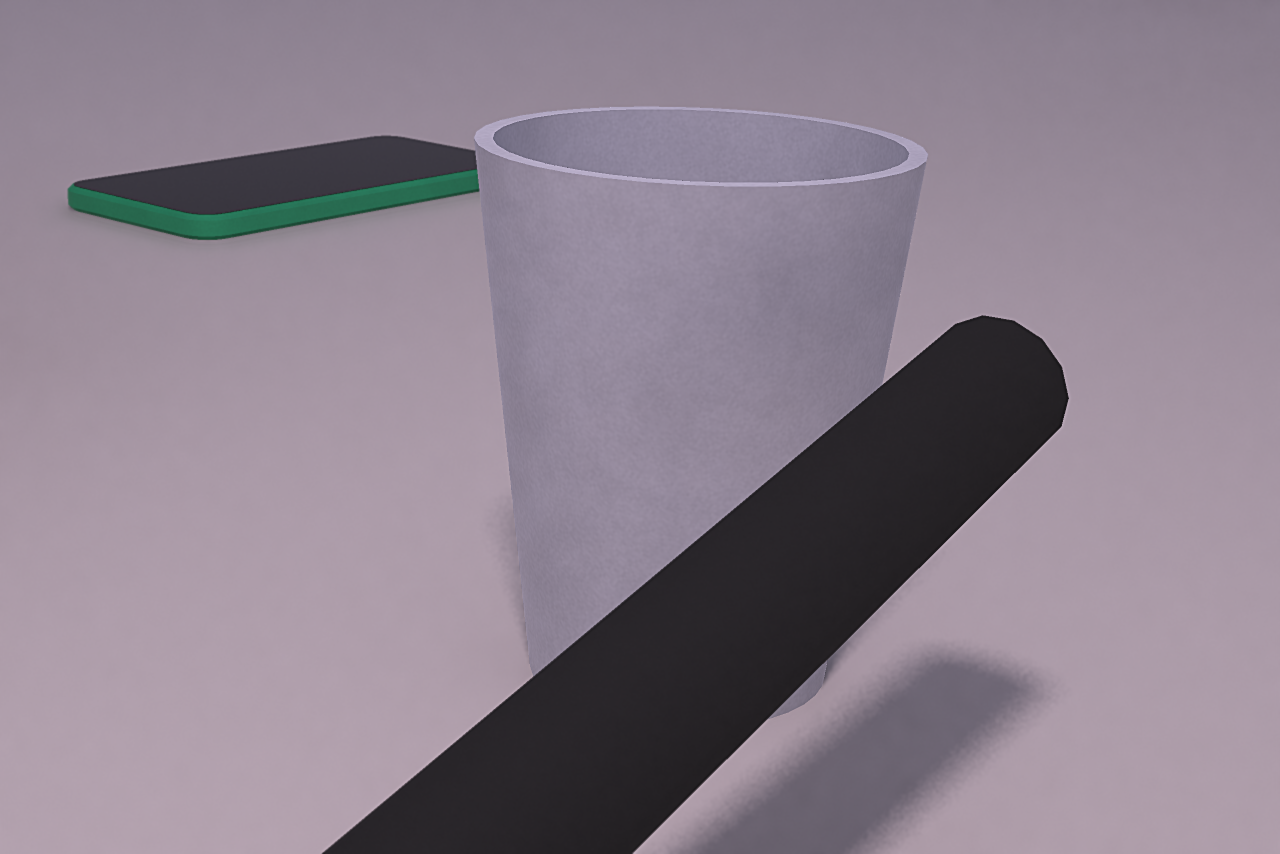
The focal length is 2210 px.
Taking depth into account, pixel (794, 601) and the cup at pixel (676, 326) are 8.0 cm apart.
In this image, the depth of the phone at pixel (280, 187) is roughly 73.3 cm.
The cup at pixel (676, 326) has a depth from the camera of 33.1 cm.
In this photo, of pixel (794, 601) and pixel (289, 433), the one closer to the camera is pixel (794, 601).
